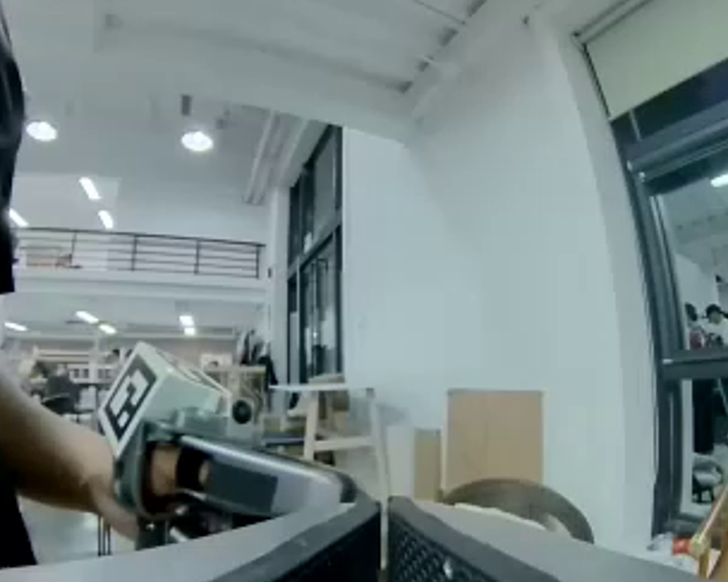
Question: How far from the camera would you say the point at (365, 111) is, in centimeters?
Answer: Depth: 218.4 cm.

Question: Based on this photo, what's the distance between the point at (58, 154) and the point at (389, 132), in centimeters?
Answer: It comes to 521.3 cm.

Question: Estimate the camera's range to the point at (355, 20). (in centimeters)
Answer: Approximately 180.9 cm.

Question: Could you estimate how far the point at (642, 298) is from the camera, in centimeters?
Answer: Approximately 115.4 cm.

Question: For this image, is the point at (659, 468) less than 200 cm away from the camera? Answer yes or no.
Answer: yes

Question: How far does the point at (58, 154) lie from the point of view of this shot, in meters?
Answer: Roughly 4.414 m from the viewpoint.

